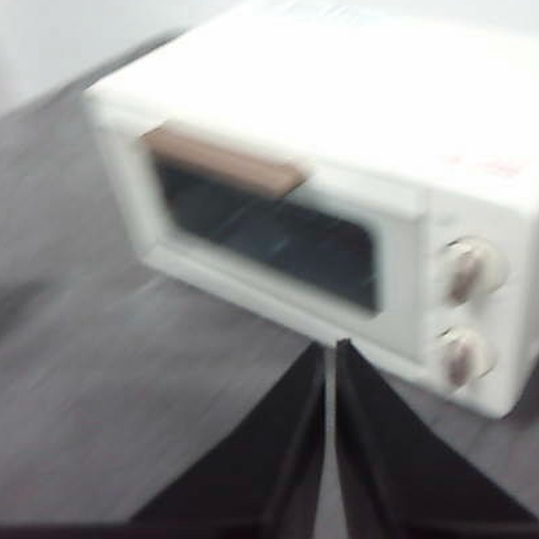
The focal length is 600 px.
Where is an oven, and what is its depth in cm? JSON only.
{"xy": [383, 179], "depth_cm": 34.9}
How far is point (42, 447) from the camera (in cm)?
45.6
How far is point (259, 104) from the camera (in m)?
0.420
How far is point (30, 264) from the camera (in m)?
0.628
